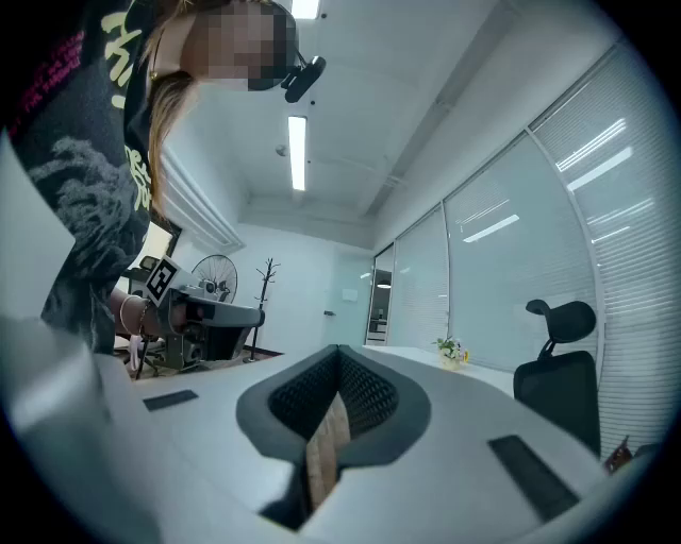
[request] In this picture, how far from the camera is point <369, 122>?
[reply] 5.6 feet.
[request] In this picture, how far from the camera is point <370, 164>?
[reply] 7.8 feet.
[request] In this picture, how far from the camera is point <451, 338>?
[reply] 3.5 feet.
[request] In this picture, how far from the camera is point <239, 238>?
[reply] 8.9 feet.
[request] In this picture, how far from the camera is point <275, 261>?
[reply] 9.8 feet.
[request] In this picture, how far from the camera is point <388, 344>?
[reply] 6.5 feet.
